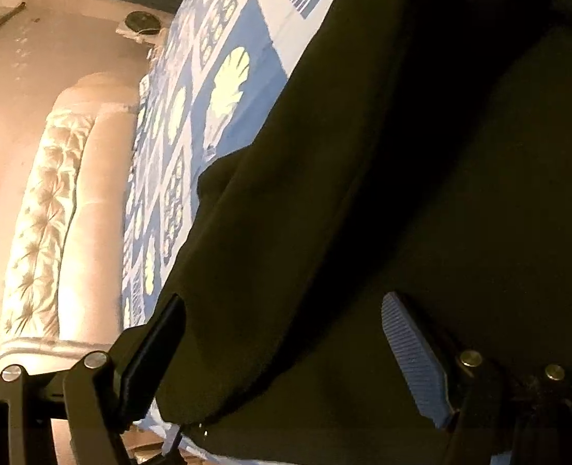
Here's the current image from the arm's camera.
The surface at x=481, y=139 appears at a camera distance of nine centimetres.
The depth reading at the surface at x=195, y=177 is thirty-nine centimetres.
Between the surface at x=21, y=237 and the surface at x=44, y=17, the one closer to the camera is the surface at x=21, y=237.
